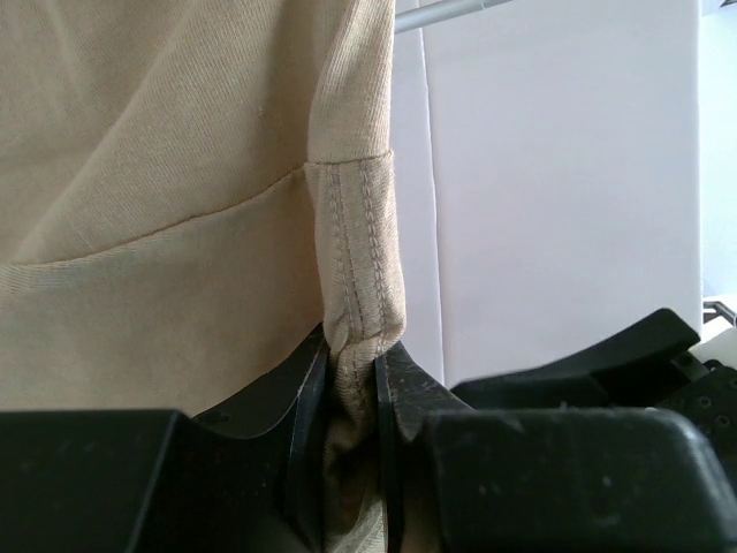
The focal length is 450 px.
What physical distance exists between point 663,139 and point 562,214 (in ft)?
0.55

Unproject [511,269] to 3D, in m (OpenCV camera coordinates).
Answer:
(0.233, -0.023, 0.749)

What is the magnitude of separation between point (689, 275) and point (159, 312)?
0.74 m

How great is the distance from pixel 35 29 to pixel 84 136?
0.134 ft

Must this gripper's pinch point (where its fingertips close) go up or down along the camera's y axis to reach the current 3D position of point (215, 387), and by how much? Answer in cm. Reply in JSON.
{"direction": "down", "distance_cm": 2.0}

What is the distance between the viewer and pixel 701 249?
2.119 feet

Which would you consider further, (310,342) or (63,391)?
(63,391)

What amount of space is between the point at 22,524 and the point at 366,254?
0.265ft

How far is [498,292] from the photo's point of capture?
766mm

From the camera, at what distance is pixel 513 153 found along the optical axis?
0.71 metres

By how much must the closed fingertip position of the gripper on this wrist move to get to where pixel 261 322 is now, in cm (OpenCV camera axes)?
(-3.1, -0.3, 0.2)

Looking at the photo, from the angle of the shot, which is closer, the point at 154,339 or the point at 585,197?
the point at 154,339

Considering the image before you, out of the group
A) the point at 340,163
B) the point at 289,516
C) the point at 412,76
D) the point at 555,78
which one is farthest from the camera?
the point at 412,76

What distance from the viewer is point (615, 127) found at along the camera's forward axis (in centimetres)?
65.1

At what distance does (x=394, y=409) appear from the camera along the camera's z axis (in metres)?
0.08

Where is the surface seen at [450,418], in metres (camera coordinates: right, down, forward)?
(0.006, 0.010, 0.034)

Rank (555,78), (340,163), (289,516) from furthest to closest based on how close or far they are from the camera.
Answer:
(555,78) > (340,163) > (289,516)

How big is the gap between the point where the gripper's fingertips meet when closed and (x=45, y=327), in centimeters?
10.6

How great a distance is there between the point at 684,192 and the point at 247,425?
751 millimetres

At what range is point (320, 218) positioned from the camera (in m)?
0.10

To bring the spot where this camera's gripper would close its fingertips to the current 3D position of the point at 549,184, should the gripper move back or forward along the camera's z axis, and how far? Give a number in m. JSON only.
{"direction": "forward", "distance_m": 0.550}

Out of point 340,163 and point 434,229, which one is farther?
point 434,229

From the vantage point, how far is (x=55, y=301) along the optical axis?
14.9 cm

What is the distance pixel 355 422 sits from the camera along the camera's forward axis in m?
0.11

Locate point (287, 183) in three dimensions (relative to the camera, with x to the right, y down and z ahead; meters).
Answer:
(-0.026, -0.031, 0.141)

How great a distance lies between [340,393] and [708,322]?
2.15 meters

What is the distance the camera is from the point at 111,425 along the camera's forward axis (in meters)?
0.03
